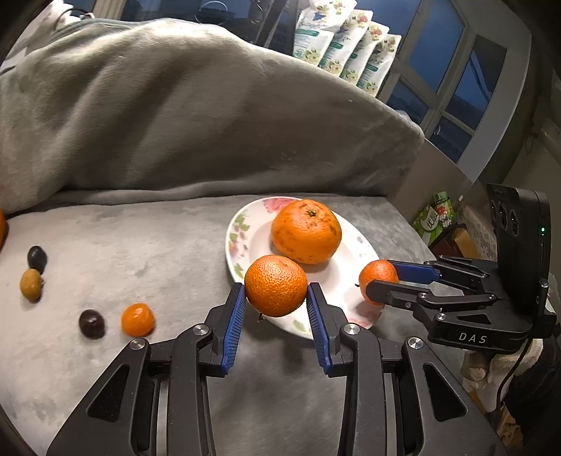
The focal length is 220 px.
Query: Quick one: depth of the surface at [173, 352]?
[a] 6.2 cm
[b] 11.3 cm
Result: a
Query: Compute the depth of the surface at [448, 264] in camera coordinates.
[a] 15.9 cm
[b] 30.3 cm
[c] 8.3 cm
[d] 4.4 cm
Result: a
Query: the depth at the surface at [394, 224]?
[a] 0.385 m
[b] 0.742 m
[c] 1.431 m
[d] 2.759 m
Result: a
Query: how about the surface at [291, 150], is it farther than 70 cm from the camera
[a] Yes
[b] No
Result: b
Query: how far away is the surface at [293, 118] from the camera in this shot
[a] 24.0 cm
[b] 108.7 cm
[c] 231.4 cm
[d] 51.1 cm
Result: a
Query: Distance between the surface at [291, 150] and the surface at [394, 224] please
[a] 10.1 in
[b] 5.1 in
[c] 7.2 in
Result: a
